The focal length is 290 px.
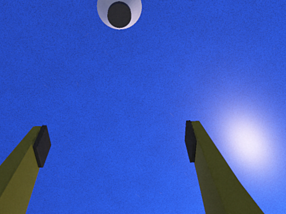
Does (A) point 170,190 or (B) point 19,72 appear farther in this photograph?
(A) point 170,190

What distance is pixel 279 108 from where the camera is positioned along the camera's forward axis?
2.086ft

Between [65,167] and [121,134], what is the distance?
163 millimetres

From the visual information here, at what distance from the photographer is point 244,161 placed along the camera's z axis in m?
0.713

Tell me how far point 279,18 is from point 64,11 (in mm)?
377

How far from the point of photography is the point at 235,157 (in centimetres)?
70.5

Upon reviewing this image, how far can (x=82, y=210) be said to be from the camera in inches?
30.34

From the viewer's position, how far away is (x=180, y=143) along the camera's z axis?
2.196 feet

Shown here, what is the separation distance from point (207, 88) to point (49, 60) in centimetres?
31.2

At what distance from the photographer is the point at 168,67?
1.859ft

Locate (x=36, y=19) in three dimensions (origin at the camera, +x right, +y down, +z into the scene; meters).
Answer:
(-0.182, -0.150, 0.500)

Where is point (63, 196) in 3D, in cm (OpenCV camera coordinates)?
(-19.9, 22.6, 73.8)

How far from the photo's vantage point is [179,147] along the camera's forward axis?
67.6 cm

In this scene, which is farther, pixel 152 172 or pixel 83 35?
pixel 152 172

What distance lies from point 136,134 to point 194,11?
0.930ft

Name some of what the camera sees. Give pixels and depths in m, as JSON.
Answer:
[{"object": "bottle", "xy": [119, 12], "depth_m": 0.361}]

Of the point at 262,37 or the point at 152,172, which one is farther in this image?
the point at 152,172

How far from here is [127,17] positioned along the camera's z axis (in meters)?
0.365
